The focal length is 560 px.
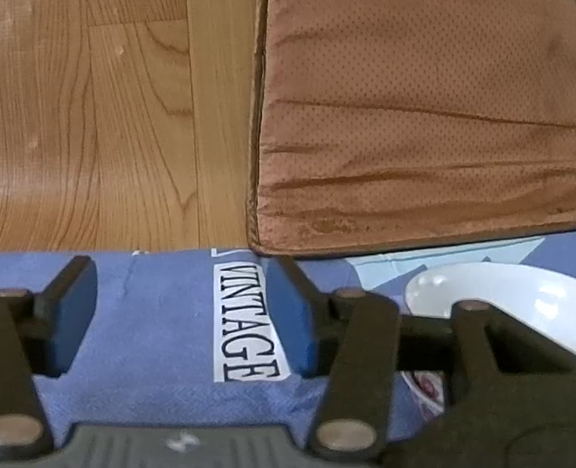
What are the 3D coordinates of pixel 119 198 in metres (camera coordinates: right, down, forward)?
(-0.150, -0.031, 0.488)

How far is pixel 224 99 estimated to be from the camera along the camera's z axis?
48.7 cm

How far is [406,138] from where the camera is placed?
500mm

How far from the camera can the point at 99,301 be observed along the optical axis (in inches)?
13.40

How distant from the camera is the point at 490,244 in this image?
1.379ft

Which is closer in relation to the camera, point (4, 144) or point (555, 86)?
point (4, 144)

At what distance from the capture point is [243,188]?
0.504m

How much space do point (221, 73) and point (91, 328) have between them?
0.267 m

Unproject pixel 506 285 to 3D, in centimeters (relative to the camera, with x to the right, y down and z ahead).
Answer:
(9.1, 2.4, 22.1)

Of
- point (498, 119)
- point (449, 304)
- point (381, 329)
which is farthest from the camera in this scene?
point (498, 119)

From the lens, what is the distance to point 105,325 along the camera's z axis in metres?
0.312

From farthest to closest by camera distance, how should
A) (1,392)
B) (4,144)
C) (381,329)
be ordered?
(4,144)
(381,329)
(1,392)

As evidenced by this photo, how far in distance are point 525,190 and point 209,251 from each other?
30.7 cm

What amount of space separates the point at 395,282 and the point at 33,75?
353 mm

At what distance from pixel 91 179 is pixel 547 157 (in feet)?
1.462

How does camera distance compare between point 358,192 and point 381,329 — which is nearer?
point 381,329

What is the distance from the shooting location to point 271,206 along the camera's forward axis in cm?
48.8

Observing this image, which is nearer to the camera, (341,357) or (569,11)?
(341,357)

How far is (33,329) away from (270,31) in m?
0.419

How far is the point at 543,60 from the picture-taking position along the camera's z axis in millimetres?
498

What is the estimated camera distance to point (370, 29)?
46.3cm

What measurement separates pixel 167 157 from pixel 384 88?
203mm

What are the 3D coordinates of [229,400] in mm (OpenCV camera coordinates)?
(-23, 73, 238)
